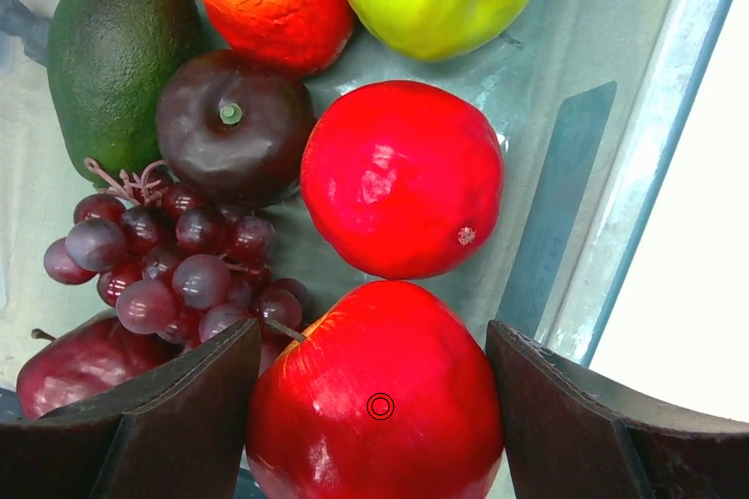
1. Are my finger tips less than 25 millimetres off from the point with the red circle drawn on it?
no
